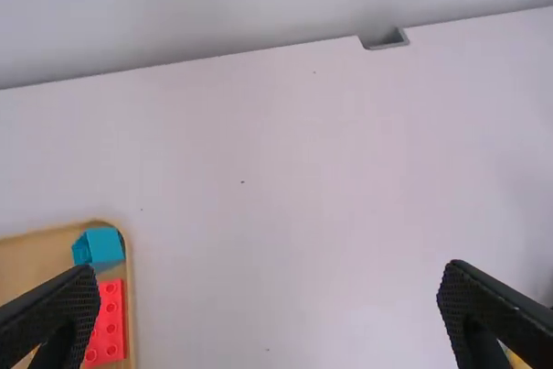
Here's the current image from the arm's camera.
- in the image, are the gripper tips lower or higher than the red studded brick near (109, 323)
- Higher.
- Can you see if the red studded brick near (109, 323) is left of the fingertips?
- Yes.
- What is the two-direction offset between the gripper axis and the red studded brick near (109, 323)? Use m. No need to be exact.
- 0.13 meters left, 0.18 meters down.
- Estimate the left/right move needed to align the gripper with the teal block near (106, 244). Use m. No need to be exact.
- 0.15 meters left.
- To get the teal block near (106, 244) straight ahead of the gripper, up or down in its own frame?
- Down.
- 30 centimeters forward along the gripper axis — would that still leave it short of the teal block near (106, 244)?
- No.
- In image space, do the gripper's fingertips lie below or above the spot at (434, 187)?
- Below.
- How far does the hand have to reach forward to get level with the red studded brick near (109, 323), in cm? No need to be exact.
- Around 13 centimeters.
